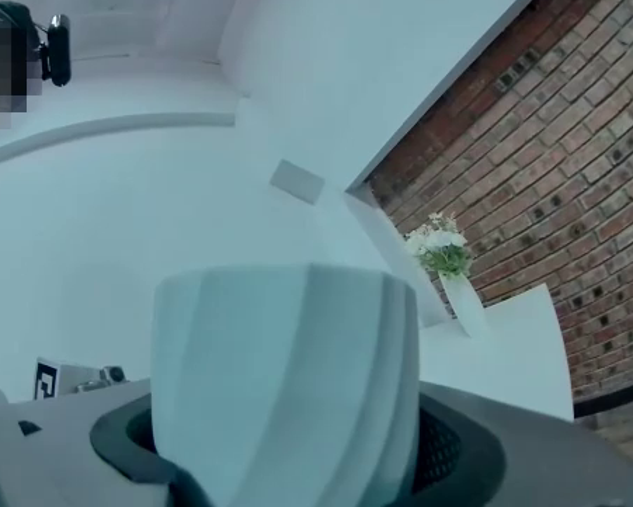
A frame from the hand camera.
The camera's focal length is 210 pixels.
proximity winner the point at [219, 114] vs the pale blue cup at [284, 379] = The pale blue cup at [284, 379].
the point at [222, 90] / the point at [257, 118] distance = 49.5 cm.
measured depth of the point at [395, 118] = 67.0 cm.
